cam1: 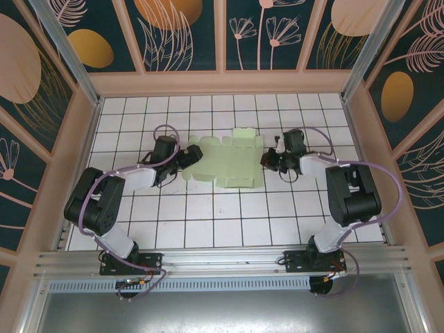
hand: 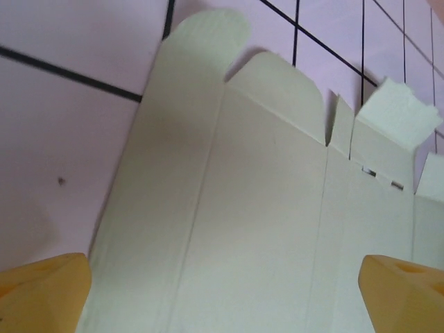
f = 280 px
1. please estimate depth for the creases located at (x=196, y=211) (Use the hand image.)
14.4 centimeters
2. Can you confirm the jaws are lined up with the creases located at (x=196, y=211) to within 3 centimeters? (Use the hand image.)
yes
